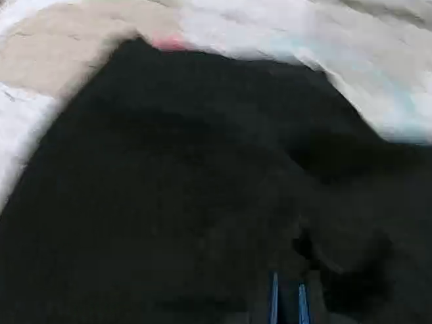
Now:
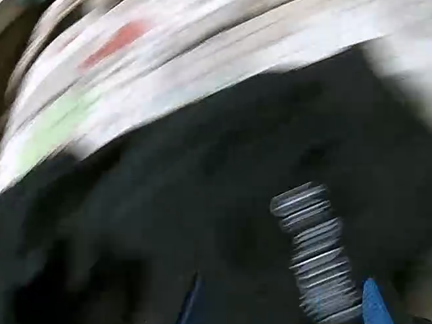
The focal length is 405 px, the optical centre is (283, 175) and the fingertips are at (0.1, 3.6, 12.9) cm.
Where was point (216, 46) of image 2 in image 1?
[384, 29]
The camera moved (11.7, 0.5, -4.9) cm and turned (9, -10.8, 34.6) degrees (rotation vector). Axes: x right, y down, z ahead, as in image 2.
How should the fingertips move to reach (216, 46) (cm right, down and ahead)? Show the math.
In image 1: (384, 29)
Lens distortion: noticeable, but triangulation still works here
Corrected for the turn = (384, 29) rotated by (-9, 10.8, -34.6) degrees = (373, 37)
Parallax in x = 373 - 216 = 157 px
Pixels from centre = 373 - 283 = 90 px
Depth = (focal length * move right - pixels from centre * move ahead) / parallax = (405 * 11.7 - 90 * (-4.9)) / 157 = (4738.5 - (-441)) / 157 = 5179.5 / 157 = 33.0 cm
Right of the camera: about -5.7 cm
Down from the camera: about -11.0 cm
From the fingertips = (right, down, depth) - fingertips = (-5.7, -11.0, 33.0) - (0.1, 3.6, 12.9) = (-5.8, -14.6, 20.1) cm
Between the fingers? no
